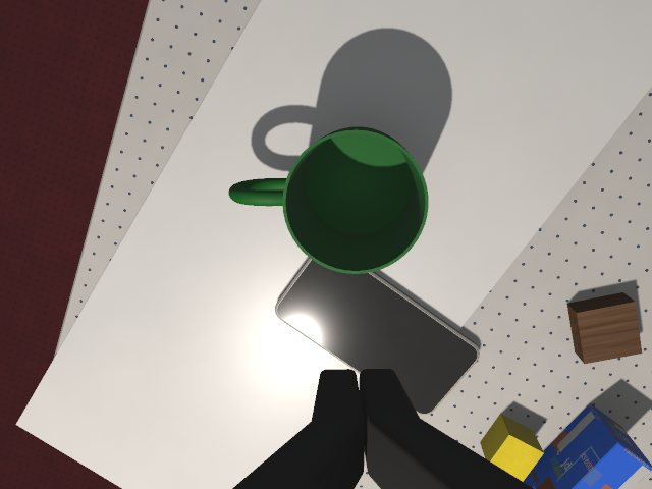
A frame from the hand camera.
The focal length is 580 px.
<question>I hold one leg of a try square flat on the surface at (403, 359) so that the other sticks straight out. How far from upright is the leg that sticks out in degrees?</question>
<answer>0</answer>
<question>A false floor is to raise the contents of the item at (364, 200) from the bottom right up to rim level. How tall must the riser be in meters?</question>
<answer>0.090</answer>
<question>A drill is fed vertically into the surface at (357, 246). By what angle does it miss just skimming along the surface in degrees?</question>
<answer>2</answer>
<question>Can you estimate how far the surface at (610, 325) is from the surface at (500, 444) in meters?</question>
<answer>0.121</answer>
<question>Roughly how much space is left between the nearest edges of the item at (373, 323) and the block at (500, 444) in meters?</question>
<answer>0.047</answer>
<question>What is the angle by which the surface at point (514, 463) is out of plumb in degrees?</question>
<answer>90</answer>
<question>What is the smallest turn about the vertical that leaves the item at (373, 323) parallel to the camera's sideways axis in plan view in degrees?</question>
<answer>35</answer>
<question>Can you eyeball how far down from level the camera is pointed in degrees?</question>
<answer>75</answer>
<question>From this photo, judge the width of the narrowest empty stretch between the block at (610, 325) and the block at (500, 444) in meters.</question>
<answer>0.073</answer>
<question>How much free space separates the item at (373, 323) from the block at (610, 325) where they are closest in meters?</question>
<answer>0.072</answer>
